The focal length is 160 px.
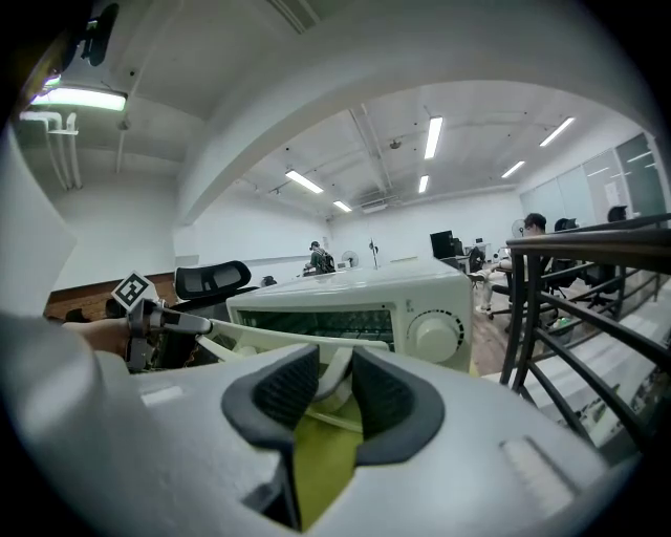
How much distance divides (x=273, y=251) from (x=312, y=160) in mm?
2313

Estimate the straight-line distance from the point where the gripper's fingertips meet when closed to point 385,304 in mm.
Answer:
74

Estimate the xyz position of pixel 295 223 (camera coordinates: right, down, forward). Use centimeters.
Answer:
(-127.6, -128.5, 457.9)

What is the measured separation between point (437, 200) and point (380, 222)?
225.5 cm

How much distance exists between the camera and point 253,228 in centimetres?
328.4

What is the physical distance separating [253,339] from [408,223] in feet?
19.928

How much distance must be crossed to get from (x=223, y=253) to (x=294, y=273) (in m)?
2.112

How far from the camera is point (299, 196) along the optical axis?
4263 mm

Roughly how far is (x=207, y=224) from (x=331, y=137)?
111.69 inches

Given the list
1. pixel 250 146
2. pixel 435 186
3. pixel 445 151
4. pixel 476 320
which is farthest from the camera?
pixel 435 186

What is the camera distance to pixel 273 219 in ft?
12.538

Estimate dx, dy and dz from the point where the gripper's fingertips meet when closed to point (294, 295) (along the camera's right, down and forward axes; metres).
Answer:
(-0.052, -0.014, 0.101)

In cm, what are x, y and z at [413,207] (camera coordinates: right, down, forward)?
(275.3, -215.7, 521.5)

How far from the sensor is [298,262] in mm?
4682

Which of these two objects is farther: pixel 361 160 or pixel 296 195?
pixel 296 195

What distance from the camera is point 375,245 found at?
5895mm

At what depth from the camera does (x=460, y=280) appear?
0.117 meters

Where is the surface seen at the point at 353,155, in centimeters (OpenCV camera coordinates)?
(38.3, -261.6, 327.5)

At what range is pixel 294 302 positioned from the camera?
0.682 ft

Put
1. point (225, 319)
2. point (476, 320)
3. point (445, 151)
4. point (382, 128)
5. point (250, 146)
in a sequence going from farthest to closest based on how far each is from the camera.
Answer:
point (445, 151) > point (382, 128) > point (476, 320) > point (250, 146) > point (225, 319)

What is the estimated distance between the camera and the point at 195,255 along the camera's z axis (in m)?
2.093

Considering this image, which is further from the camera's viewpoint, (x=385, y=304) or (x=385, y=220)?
(x=385, y=220)

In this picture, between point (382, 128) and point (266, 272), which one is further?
point (266, 272)

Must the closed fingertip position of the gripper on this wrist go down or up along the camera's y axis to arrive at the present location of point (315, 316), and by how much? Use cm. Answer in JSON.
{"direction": "down", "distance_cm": 11.3}

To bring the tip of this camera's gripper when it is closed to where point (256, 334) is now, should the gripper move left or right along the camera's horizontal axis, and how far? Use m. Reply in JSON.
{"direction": "left", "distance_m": 0.078}

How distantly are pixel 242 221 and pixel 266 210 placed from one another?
80.1 cm

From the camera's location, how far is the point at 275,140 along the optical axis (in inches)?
41.42
